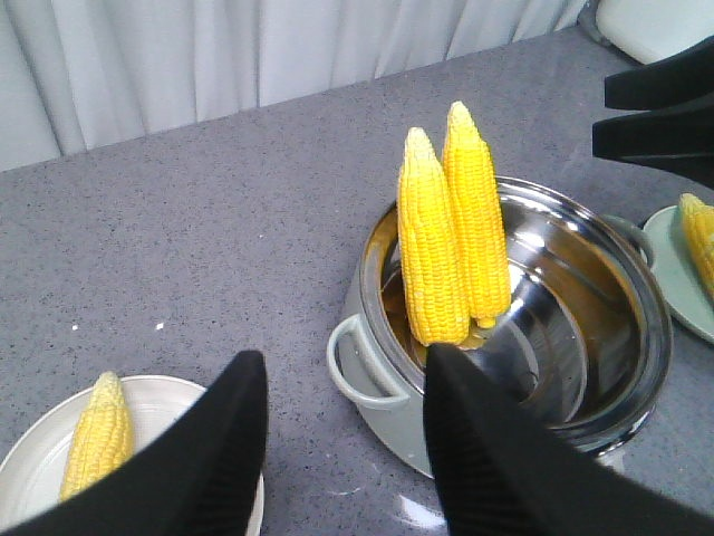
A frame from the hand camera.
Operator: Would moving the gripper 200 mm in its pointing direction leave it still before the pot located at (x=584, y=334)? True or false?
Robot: true
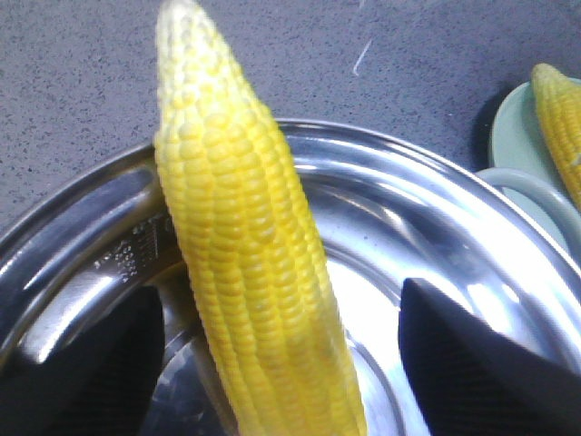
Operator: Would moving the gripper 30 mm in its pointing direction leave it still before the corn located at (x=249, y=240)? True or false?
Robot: false
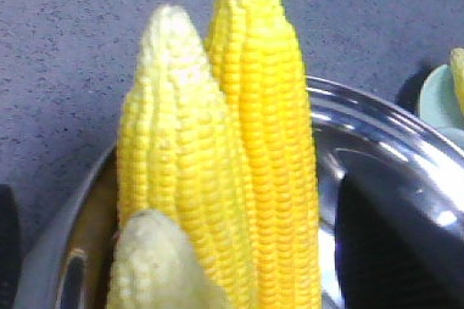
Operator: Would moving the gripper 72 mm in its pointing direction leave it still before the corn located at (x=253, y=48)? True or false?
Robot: true
